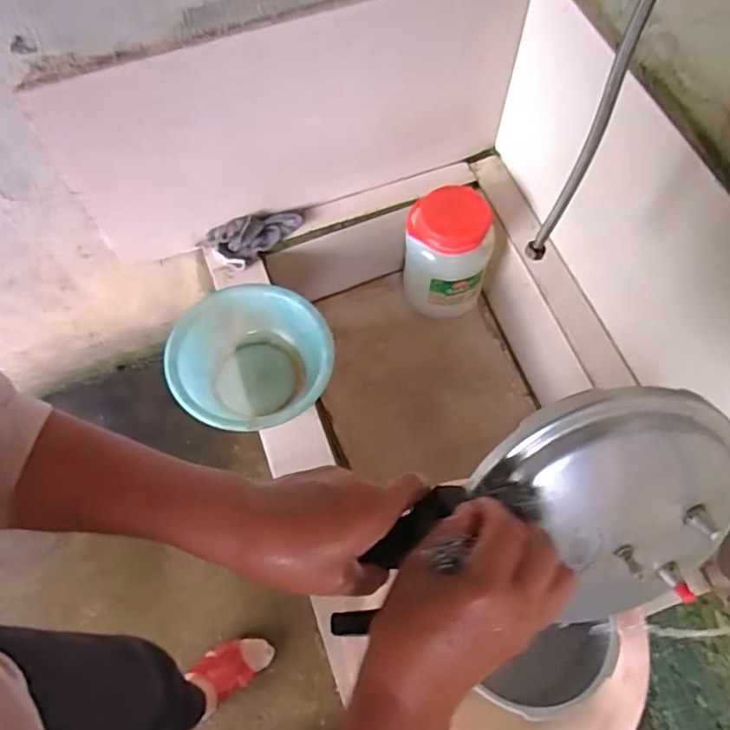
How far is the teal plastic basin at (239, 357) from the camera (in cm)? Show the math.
Endpoints: (163, 357), (334, 357)
True size: about 28.2 cm
Size in the image = 334 - 163 = 171 px
Focal length: about 570 px
Distance = focal length * true size / size in the image = 570 * 28.2 / 171 = 94.0 cm
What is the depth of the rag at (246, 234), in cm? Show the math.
Endpoints: (212, 251), (307, 209)
True size: about 20.2 cm
Size in the image = sqrt((307 - 212)^2 + (251 - 209)^2) = 104 px
Distance = focal length * true size / size in the image = 570 * 20.2 / 104 = 110.7 cm
